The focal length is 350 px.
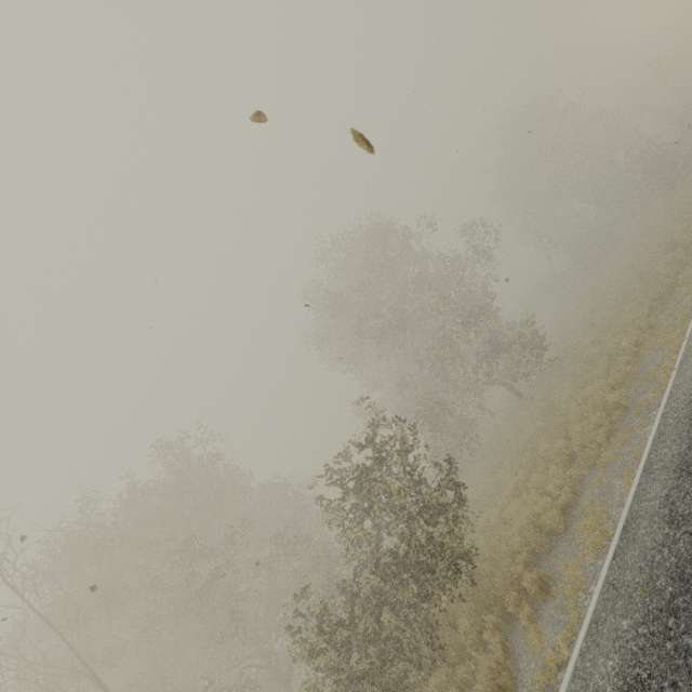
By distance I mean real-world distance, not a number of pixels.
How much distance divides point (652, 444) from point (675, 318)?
5.94m

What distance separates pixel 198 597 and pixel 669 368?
1858 cm

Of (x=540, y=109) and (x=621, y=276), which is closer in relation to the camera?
(x=621, y=276)

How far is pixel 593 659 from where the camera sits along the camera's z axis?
15.8ft

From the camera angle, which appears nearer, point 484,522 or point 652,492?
point 652,492

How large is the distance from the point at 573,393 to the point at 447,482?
8.67 m

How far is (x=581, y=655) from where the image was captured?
5.06m

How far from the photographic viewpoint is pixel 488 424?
31219 mm

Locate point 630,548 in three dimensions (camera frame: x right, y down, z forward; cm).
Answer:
(460, 328, 559)

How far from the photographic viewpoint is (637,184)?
3266 cm

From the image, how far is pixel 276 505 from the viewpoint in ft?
82.9

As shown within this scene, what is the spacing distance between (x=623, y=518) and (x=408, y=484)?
4.56 meters

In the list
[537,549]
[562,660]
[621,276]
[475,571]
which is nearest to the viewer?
[562,660]

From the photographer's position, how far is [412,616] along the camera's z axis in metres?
9.01

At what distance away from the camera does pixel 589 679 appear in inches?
182

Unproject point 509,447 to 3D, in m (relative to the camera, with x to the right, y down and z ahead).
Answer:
(8.38, 5.17, 17.70)

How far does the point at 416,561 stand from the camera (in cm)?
841

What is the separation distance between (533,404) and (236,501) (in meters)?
17.6

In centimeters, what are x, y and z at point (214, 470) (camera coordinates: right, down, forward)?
(-731, 695, 1927)

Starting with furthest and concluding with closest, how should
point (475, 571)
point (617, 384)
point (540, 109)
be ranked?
point (540, 109) → point (617, 384) → point (475, 571)

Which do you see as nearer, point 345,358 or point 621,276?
point 621,276

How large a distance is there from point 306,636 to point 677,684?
27.8 ft
